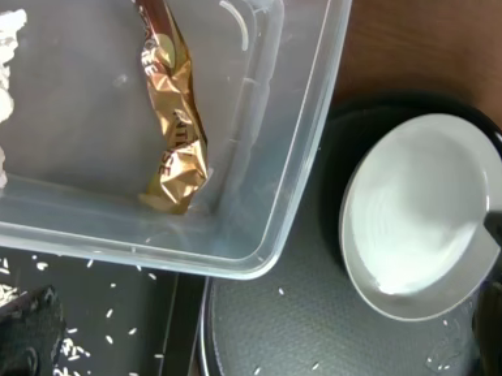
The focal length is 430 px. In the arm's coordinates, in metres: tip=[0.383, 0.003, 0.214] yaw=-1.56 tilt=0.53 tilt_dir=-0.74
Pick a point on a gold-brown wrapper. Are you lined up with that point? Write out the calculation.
Gold-brown wrapper: pixel (180, 177)
Spot straight below the gripper: (159, 185)
Gap right in the picture ≈ 0.013 m
Gap up in the picture ≈ 0.006 m
Picture right, in the arm's axes = (cos(yaw), sin(yaw)) = (cos(-1.56), sin(-1.56)) = (0.011, -1.000)
Picture up, in the arm's axes = (-sin(yaw), cos(yaw)) = (1.000, 0.011)
Move = gap right * picture right + gap up * picture up = 0.013 * (0.011, -1.000) + 0.006 * (1.000, 0.011) = (0.006, -0.013) m
Target = tip + move = (0.383, 0.003) + (0.006, -0.013) = (0.389, -0.010) m
Length of the move = sqrt(0.006^2 + (-0.013)^2) = 0.014 m
Lined up (within 0.02 m)? 0.014 < 0.02, so yes
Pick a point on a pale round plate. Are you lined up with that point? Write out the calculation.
Pale round plate: pixel (429, 182)
Spot straight below the gripper: (159, 185)
Gap right in the picture ≈ 0.249 m
Gap up in the picture ≈ -0.012 m
Picture right, in the arm's axes = (cos(yaw), sin(yaw)) = (cos(-1.56), sin(-1.56)) = (0.011, -1.000)
Picture up, in the arm's axes = (-sin(yaw), cos(yaw)) = (1.000, 0.011)
Move = gap right * picture right + gap up * picture up = 0.249 * (0.011, -1.000) + (-0.012) * (1.000, 0.011) = (-0.009, -0.249) m
Target = tip + move = (0.383, 0.003) + (-0.009, -0.249) = (0.374, -0.246) m
Length of the move = sqrt((-0.009)^2 + (-0.249)^2) = 0.249 m
Lined up (within 0.02 m)? 0.249 >= 0.02, so no
